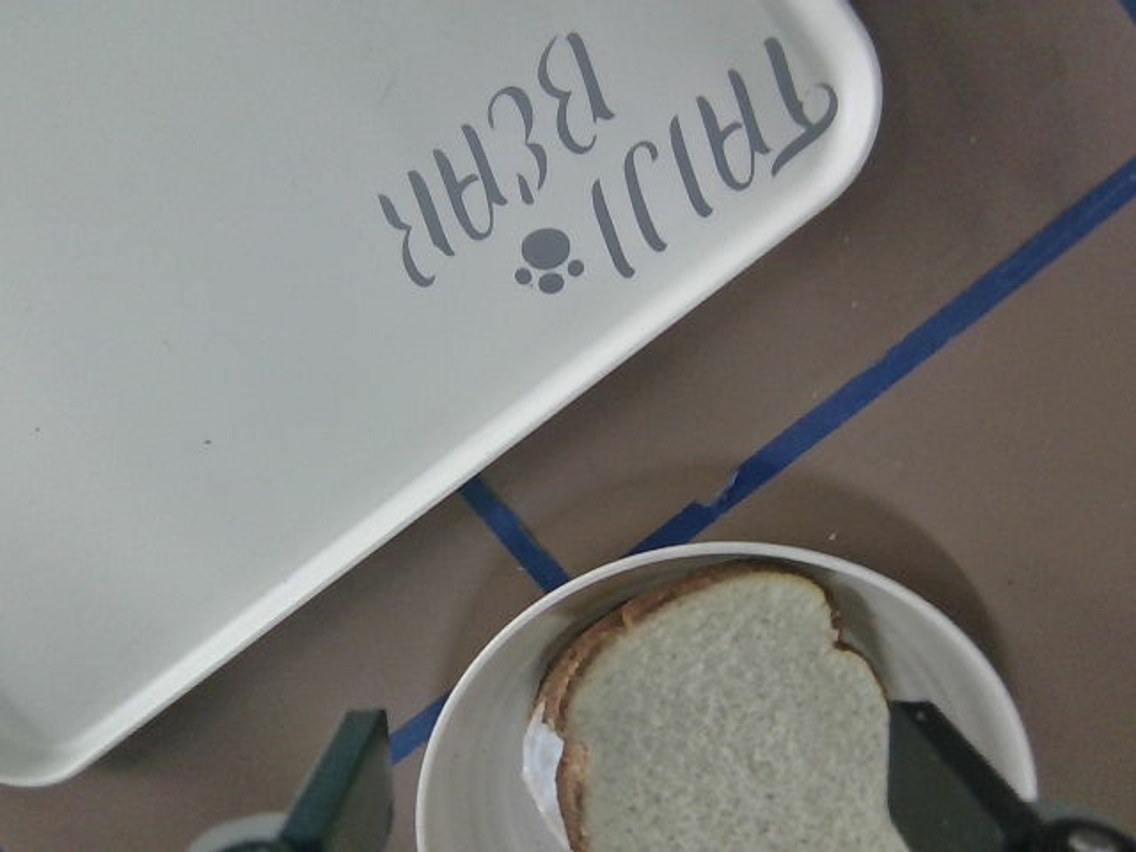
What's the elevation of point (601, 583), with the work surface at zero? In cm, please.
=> approximately 2.7 cm
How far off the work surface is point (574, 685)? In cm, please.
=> approximately 4.7 cm
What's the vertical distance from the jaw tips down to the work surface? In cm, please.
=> approximately 11.5 cm
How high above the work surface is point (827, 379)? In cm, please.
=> approximately 0.0 cm
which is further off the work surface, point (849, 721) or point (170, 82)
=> point (849, 721)
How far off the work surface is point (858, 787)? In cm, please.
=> approximately 3.5 cm
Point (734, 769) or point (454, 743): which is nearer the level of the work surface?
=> point (454, 743)
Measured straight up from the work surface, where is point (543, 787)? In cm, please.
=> approximately 2.5 cm
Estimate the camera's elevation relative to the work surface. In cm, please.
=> approximately 26.0 cm
